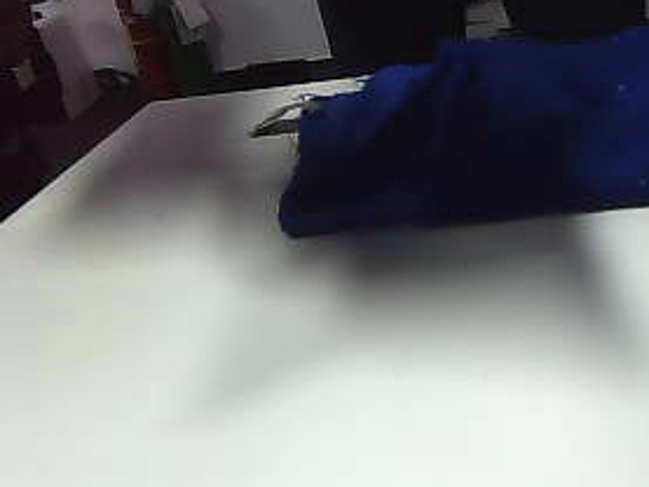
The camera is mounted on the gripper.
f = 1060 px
Which is the far one, the blue cloth seen at x=558, y=118 or the spot at x=158, y=83? Reply in plain English.
Farther: the spot at x=158, y=83
Which is the far one, the spot at x=244, y=26 or the spot at x=593, y=237? Reply in plain English.
Farther: the spot at x=244, y=26
Which is the far one, the spot at x=141, y=373 or the spot at x=242, y=139? Reply in plain English.
Farther: the spot at x=242, y=139
Which is the far one, the spot at x=305, y=385 or the spot at x=158, y=324? Reply in plain English.
Farther: the spot at x=158, y=324
Calculate the distance from the spot at x=305, y=385 to the blue cloth seen at x=558, y=118. In mm, please. A rough figure will do. Reply in plain English.
My estimate is 168 millimeters.
